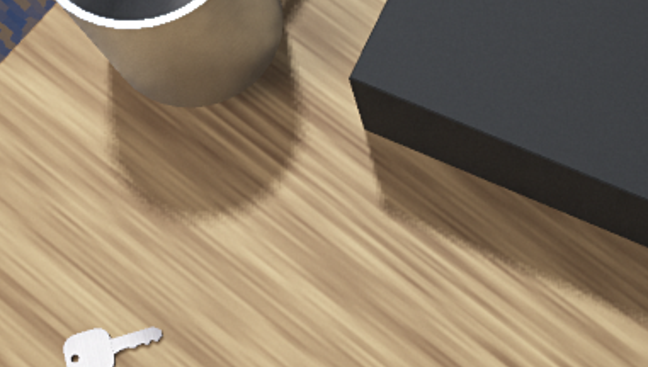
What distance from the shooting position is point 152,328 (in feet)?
1.735

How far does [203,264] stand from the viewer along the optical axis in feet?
1.759

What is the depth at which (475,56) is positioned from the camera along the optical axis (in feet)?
1.531

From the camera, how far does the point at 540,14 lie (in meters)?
0.468

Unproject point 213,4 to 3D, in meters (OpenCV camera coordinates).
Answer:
(-0.045, -0.073, 0.465)

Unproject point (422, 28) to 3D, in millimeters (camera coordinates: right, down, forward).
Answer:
(41, -65, 472)

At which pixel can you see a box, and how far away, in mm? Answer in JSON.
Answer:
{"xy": [633, 12], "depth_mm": 463}

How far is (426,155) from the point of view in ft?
1.758

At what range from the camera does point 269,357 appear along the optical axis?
0.522 metres

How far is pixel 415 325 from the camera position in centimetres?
51.7

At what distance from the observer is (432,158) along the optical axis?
21.07 inches

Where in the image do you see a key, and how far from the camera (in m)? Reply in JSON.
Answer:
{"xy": [101, 350], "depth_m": 0.529}
